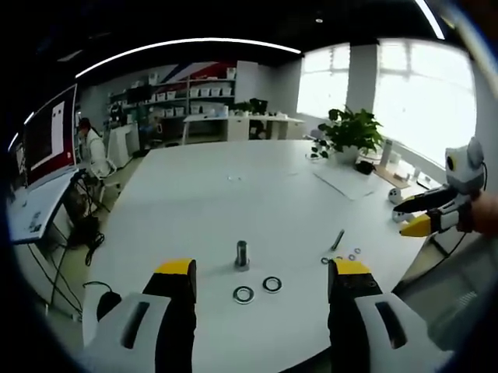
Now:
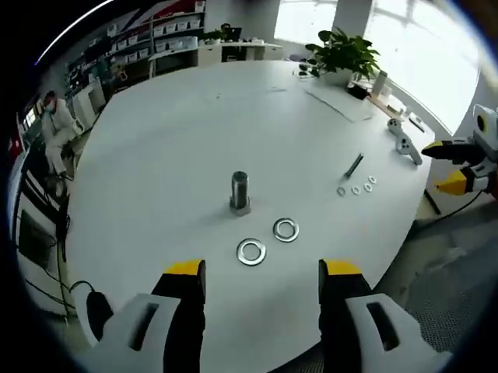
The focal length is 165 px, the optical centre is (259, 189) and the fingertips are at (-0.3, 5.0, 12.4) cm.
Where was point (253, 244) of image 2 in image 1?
[246, 291]
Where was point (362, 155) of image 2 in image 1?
[344, 230]
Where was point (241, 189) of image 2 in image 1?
[242, 253]
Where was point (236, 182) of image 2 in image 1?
[239, 247]
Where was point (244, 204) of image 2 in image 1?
[244, 263]
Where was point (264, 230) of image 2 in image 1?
[257, 283]
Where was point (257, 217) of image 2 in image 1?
[253, 273]
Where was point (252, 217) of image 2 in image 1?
[249, 273]
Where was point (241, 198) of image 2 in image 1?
[243, 259]
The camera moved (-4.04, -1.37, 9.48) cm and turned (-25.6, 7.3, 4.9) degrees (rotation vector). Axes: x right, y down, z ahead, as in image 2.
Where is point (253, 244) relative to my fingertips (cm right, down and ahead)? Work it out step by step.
In image 1: (246, 291)
Lens distortion: too large to triangulate
Depth ≈ 20.3 cm
Right of the camera ≈ -0.8 cm
Down from the camera ≈ 7.1 cm
Offset = (right, down, depth) - fingertips = (-0.8, 7.1, 20.3) - (-0.3, 5.0, 12.4) = (-0.5, 2.1, 7.9) cm
Between the fingers? no
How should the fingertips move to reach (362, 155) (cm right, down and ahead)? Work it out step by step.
In image 1: (344, 230)
Lens distortion: too large to triangulate
Depth ≈ 24.1 cm
Right of the camera ≈ 17.7 cm
Down from the camera ≈ -5.9 cm
Offset = (right, down, depth) - fingertips = (17.7, -5.9, 24.1) - (-0.3, 5.0, 12.4) = (18.0, -10.9, 11.7) cm
Between the fingers? no
